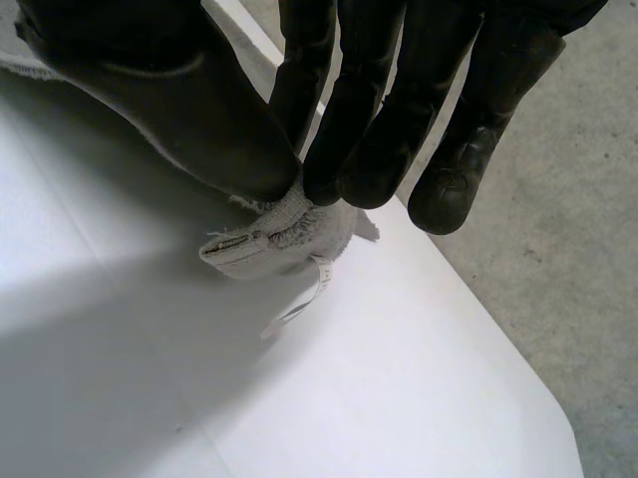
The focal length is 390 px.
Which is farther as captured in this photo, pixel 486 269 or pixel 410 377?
pixel 486 269

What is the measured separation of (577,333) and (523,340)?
74 millimetres

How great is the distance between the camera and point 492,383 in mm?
443

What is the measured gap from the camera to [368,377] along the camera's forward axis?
0.279m

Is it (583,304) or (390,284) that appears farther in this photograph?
(583,304)

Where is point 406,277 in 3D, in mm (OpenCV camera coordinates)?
(106, 49, 462)

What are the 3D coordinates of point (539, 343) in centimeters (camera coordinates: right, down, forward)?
(34.7, 16.7, 60.3)

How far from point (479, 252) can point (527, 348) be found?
0.167 meters

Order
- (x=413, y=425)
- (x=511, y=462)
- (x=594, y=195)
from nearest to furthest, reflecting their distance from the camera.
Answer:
(x=413, y=425), (x=511, y=462), (x=594, y=195)

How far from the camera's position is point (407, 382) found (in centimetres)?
31.1

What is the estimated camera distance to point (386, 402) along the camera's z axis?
0.906 feet

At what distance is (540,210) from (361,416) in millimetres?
469

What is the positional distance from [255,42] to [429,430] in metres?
0.618

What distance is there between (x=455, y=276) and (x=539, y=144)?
22.8 cm

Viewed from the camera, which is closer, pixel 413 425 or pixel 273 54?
pixel 413 425

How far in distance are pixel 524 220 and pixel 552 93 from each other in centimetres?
18.3

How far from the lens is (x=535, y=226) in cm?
58.0

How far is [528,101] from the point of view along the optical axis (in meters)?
0.557

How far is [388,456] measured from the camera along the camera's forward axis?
244 mm

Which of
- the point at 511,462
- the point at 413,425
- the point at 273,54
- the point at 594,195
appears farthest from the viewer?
the point at 273,54

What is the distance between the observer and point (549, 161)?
1.832 feet

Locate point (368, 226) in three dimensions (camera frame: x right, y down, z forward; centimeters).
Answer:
(6.4, -1.1, 47.9)

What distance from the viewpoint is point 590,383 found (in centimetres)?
58.0
